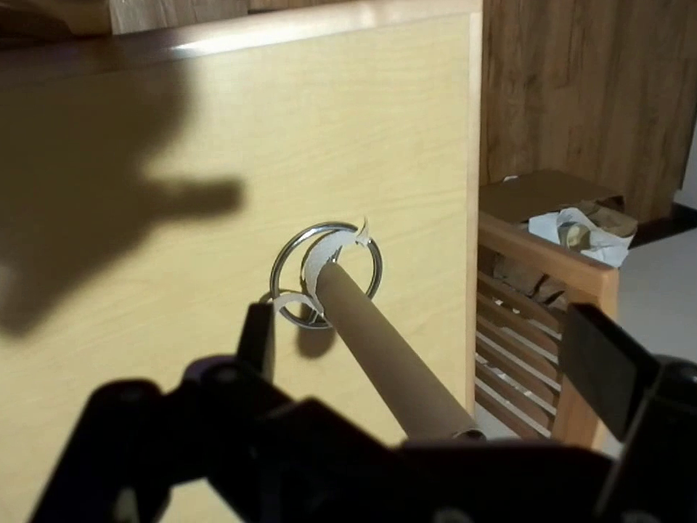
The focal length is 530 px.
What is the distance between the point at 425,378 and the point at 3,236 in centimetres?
39.2

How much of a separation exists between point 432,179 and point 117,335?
1.272ft

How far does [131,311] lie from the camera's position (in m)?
0.54

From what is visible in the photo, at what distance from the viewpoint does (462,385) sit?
0.79m

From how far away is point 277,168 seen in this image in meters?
0.54

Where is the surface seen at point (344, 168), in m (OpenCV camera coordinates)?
(-0.005, -0.100, 0.573)

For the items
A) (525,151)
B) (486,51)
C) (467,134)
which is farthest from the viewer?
(525,151)

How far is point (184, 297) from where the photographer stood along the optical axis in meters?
0.56

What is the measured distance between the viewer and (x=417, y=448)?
0.09 metres

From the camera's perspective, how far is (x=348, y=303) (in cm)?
52.3

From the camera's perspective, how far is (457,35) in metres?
0.57

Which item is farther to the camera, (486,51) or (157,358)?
(486,51)

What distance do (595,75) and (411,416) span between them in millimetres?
1650

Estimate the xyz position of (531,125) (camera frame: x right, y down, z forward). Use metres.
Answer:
(0.562, -0.420, 1.681)

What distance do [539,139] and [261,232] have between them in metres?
1.39

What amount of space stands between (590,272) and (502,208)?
2.834 ft

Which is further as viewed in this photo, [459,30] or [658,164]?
[658,164]

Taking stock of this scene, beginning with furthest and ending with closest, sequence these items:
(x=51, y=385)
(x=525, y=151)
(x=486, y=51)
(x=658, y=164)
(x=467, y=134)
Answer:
(x=658, y=164) > (x=525, y=151) > (x=486, y=51) > (x=467, y=134) > (x=51, y=385)

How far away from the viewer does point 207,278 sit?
0.56m

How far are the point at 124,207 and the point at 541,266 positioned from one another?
1.750ft

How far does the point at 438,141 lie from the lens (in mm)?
607

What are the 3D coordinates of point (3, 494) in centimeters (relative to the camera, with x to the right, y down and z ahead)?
(-38.3, 25.9, 57.1)

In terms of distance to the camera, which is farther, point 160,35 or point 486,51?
point 486,51
